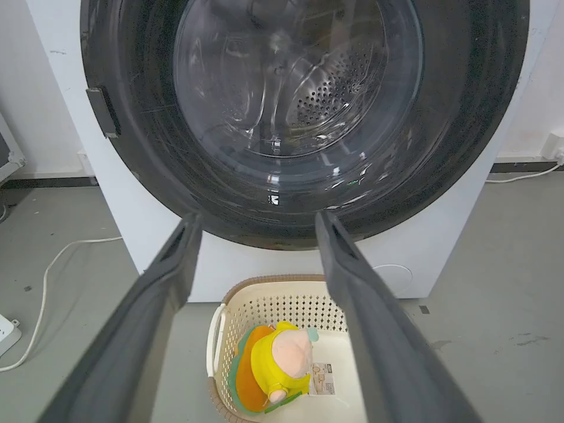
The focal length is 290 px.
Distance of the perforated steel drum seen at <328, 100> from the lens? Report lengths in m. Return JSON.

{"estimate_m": 0.409}

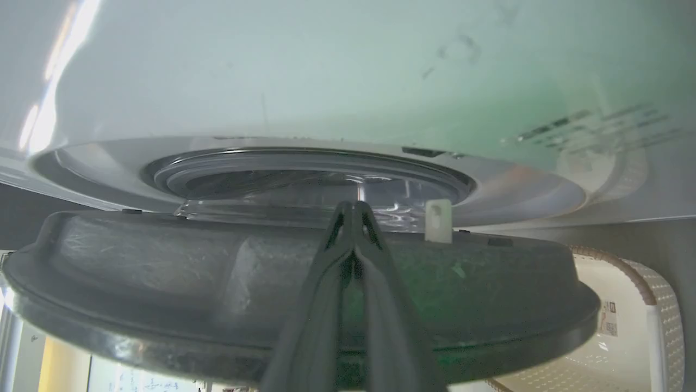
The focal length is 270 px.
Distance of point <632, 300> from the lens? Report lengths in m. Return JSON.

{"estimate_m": 0.375}

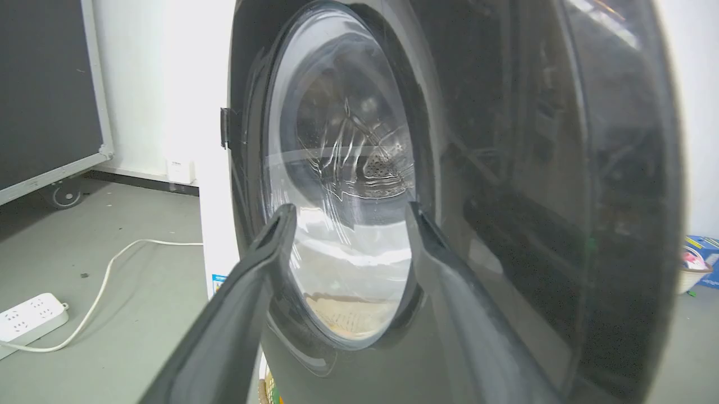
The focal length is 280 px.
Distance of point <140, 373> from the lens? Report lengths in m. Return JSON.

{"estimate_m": 0.513}

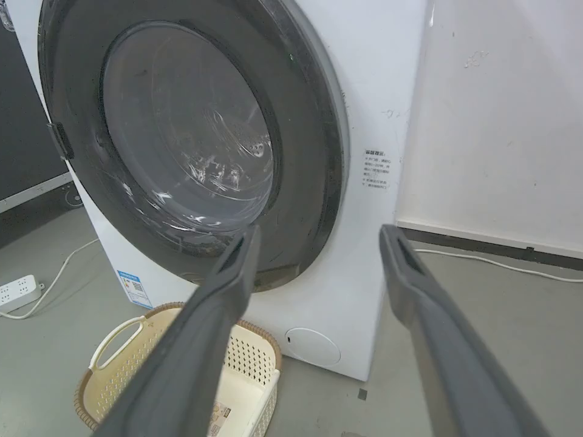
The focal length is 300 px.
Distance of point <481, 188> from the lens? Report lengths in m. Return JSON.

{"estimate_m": 0.795}

